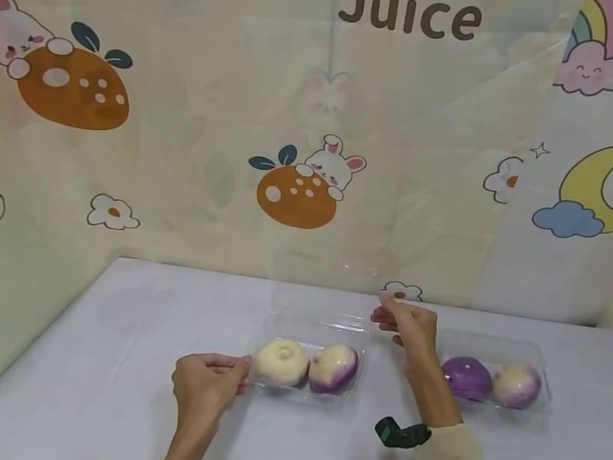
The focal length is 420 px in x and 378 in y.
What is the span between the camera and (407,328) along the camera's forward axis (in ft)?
1.894

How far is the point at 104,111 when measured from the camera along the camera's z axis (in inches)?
25.40

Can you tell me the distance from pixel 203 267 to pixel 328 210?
30.0 centimetres

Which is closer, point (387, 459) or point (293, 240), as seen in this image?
point (387, 459)

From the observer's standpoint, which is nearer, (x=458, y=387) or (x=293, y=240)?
(x=458, y=387)

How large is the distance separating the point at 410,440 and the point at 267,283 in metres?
0.401

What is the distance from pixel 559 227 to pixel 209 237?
0.598 m

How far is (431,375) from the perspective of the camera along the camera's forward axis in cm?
53.4

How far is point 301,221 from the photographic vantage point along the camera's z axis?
0.725 metres

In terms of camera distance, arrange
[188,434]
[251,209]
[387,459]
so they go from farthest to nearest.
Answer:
1. [251,209]
2. [387,459]
3. [188,434]

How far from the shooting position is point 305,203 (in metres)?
0.699

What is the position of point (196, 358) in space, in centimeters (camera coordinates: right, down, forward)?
(-13.9, 18.5, 59.7)

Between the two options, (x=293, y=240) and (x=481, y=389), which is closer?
(x=481, y=389)

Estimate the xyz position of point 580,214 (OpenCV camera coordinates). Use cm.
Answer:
(42.0, -2.5, 59.3)

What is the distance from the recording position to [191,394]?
21.61 inches

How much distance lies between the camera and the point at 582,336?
2.352 feet

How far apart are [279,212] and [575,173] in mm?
467

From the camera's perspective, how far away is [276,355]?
642mm

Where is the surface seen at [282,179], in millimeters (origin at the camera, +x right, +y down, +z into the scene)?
(-36, -88, 678)

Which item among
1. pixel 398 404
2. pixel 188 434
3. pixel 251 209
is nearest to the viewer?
pixel 188 434

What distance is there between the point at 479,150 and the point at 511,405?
417 mm

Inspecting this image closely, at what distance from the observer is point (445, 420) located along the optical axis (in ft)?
1.621

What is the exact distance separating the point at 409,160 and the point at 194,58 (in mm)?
322
